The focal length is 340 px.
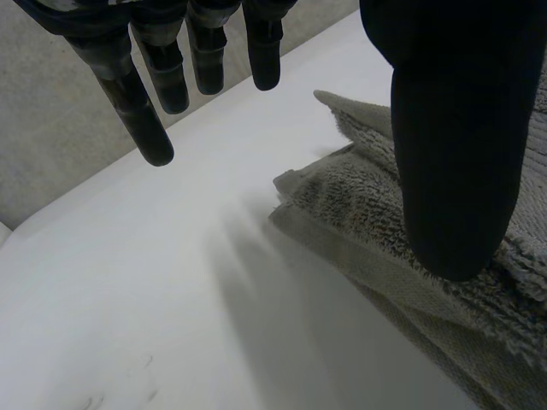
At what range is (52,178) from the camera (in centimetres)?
66.0

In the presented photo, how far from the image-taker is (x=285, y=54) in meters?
0.711

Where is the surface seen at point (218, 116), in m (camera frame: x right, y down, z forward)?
(-0.096, -0.156, 0.573)

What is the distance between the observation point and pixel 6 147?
0.613 metres

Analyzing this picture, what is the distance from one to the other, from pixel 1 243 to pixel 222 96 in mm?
490

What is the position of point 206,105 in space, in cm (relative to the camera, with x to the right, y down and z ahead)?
(-13.7, -20.6, 67.4)

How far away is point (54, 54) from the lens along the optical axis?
58.0 cm

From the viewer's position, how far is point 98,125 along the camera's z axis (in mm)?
648

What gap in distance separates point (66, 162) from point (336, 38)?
0.572 metres

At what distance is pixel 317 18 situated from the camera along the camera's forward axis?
70.5 centimetres

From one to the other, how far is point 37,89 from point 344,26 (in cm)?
58.9

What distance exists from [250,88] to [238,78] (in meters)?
0.099

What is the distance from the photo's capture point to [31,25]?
0.554 m

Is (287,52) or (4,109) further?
(287,52)

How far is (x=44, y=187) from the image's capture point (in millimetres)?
662

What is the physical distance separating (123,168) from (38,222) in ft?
0.602

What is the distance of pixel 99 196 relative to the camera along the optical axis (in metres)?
0.546

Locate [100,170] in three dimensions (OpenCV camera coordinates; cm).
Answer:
(-35.4, -7.6, 68.0)

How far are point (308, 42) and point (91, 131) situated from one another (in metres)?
0.474
